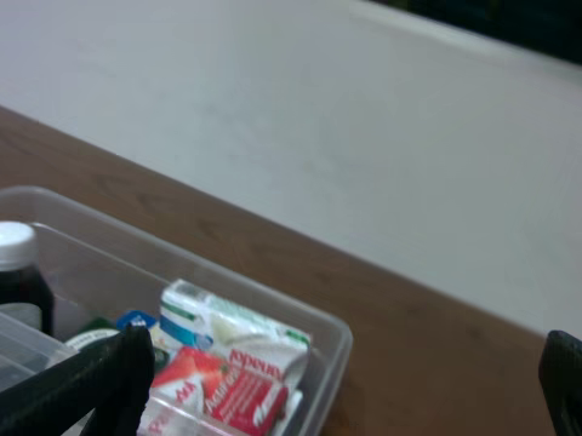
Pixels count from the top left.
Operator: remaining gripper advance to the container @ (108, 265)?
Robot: approx. 22.1 cm
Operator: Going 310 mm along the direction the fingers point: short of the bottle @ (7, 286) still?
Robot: nope
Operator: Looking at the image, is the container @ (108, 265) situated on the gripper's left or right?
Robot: left
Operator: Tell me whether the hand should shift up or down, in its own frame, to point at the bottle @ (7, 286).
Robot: down
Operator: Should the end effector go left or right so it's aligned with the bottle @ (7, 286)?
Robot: left
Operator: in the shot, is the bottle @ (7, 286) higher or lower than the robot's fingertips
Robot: higher
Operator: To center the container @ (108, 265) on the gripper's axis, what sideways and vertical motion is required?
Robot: 21.0 cm to the left, 11.1 cm down
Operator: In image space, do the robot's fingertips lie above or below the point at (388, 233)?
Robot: below
